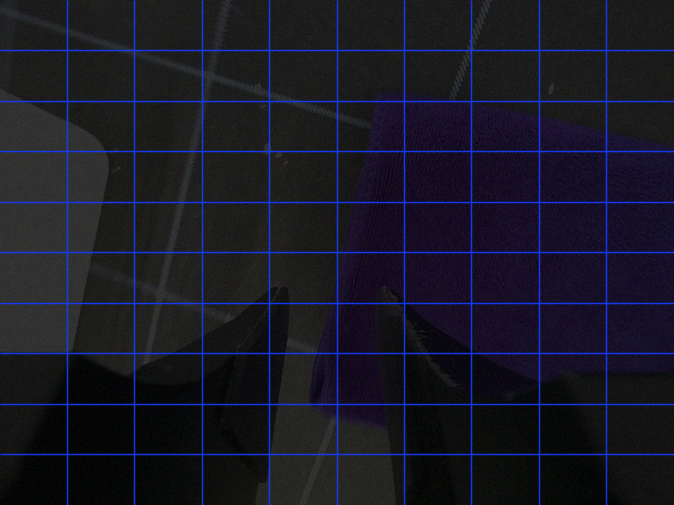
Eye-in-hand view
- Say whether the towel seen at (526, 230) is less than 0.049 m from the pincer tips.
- no
